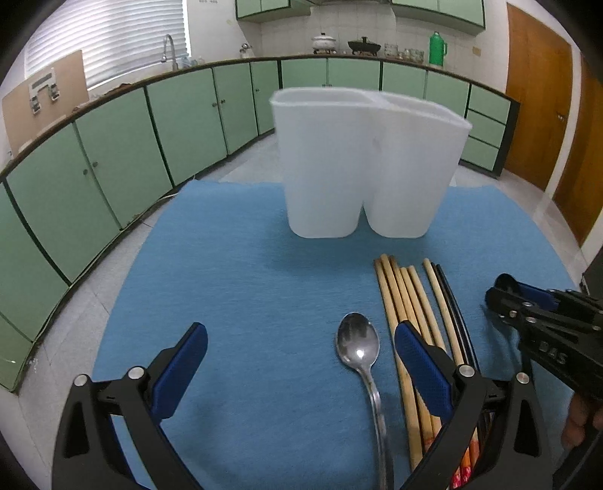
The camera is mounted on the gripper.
more distant: the spot at pixel x=311, y=288 or the metal spoon at x=358, y=347: the spot at pixel x=311, y=288
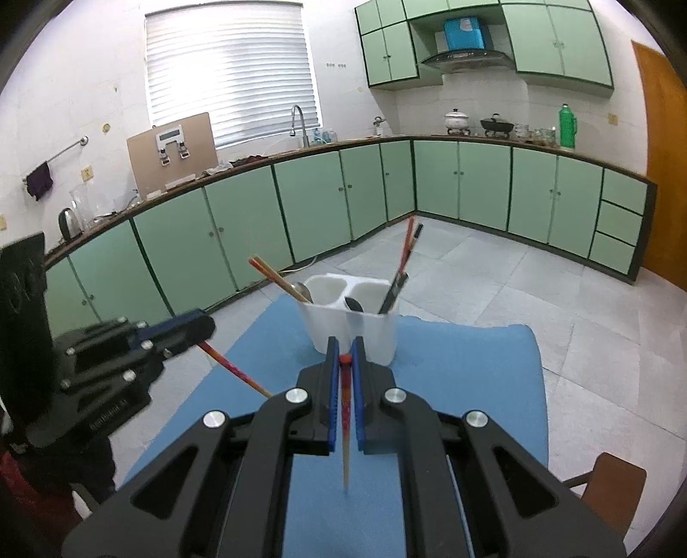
more distant: the spot at pixel x=372, y=163 or the blue mat at x=464, y=368: the spot at pixel x=372, y=163
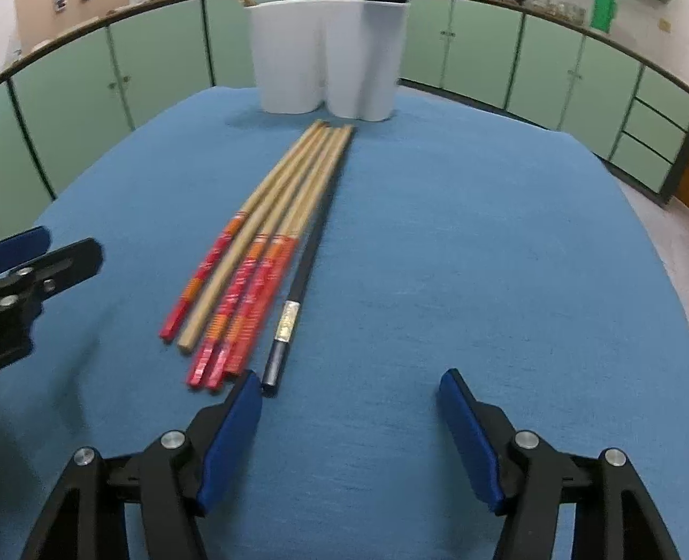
more distant: the blue tablecloth at x=458, y=266 or the white two-part utensil holder at x=329, y=57: the white two-part utensil holder
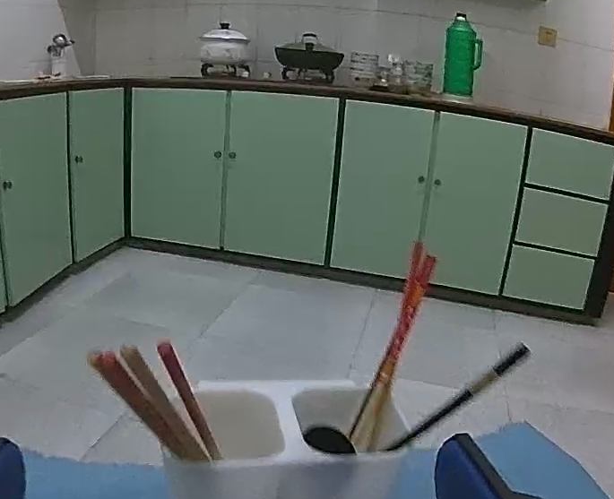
more distant: the spot at pixel x=298, y=262 or the grey tiled floor at x=141, y=323: the spot at pixel x=298, y=262
